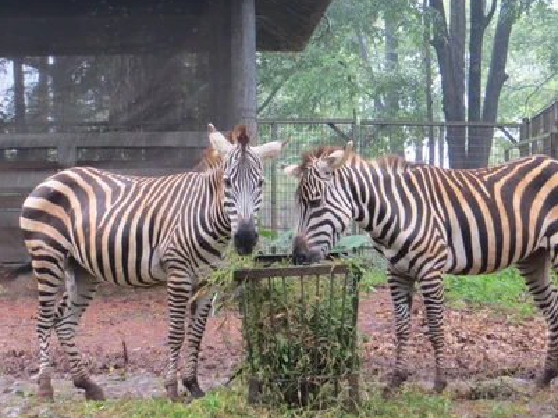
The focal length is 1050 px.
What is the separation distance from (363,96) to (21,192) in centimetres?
2292

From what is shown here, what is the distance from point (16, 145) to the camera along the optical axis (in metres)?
11.3

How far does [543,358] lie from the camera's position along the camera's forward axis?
8.58 metres

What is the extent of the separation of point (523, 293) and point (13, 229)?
6015 millimetres

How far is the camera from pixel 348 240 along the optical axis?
9.43 meters

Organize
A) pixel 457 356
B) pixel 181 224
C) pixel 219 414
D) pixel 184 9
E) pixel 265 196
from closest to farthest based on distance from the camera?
1. pixel 219 414
2. pixel 181 224
3. pixel 457 356
4. pixel 184 9
5. pixel 265 196

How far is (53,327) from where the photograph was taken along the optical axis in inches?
305

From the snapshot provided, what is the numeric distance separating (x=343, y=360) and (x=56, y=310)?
7.77 feet

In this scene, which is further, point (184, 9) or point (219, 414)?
point (184, 9)

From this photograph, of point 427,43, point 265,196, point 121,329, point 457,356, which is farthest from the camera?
point 427,43

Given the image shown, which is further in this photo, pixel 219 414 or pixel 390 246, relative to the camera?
pixel 390 246

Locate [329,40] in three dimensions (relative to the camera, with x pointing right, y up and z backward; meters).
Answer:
(1.18, 3.97, -24.62)

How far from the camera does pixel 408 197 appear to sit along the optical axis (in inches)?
289

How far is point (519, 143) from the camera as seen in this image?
1603cm

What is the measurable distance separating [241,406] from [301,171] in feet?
5.53

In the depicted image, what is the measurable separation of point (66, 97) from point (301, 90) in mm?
14581

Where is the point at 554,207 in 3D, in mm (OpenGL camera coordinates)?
(2004, 10, -7637)

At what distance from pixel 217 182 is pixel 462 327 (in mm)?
3959

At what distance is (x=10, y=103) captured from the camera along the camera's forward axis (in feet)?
38.9

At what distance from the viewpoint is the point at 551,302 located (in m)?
7.78

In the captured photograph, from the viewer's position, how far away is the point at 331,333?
6210 mm

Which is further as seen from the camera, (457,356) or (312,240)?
(457,356)

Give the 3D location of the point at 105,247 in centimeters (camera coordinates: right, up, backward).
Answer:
(-121, -27, -733)
